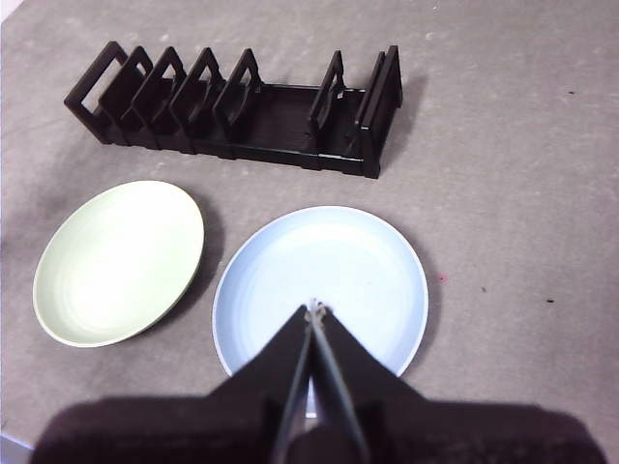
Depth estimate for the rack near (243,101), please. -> 54.5 centimetres, roughly.
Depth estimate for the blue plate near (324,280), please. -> 43.2 centimetres, roughly.
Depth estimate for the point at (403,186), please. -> 46.5 centimetres, roughly.
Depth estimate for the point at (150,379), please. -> 42.2 centimetres, roughly.
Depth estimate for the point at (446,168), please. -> 46.3 centimetres, roughly.
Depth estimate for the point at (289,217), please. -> 45.4 centimetres, roughly.
